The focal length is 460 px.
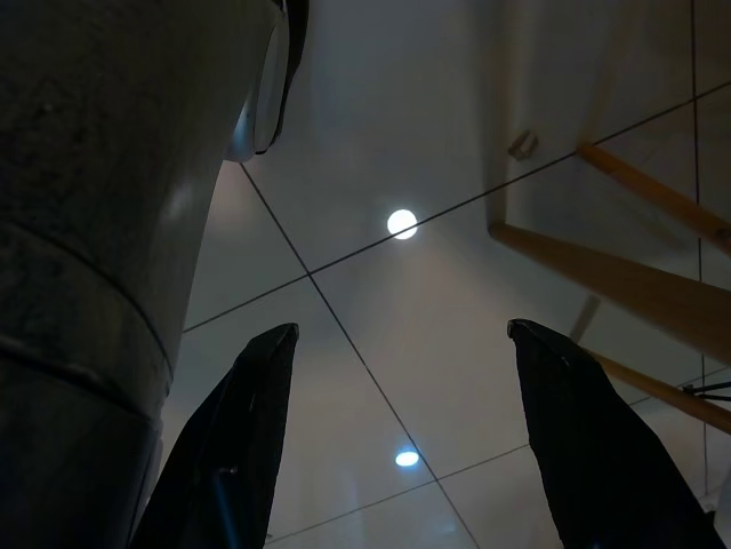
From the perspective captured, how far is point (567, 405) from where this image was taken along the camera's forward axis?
8.2cm

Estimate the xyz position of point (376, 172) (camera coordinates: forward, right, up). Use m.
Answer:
(0.630, 0.014, 0.132)

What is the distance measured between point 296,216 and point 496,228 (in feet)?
0.920

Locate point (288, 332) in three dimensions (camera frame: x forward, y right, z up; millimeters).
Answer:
(100, -17, -14)

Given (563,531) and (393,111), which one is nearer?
(563,531)

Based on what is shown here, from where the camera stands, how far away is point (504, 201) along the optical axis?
0.655 metres

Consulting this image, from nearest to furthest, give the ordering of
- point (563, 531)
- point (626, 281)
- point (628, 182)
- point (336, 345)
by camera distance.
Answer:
1. point (563, 531)
2. point (626, 281)
3. point (628, 182)
4. point (336, 345)

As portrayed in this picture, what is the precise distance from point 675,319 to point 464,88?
14.69 inches

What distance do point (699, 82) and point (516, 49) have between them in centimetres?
25.9

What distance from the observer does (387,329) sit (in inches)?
29.76

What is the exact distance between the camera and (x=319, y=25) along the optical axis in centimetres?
52.1

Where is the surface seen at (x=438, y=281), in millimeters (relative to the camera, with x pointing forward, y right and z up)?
(725, 113, -20)

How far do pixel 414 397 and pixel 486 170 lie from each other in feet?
1.383

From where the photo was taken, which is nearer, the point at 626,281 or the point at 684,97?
the point at 626,281

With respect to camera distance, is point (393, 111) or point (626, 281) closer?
point (626, 281)

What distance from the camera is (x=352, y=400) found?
812 mm

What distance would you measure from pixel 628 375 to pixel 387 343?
1.255ft

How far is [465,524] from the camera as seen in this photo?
98.2 centimetres

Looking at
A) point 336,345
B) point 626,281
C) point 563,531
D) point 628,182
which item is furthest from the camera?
point 336,345

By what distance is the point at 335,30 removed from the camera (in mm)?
527

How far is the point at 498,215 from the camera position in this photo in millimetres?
664

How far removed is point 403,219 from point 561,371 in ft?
1.876

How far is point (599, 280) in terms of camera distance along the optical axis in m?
0.422
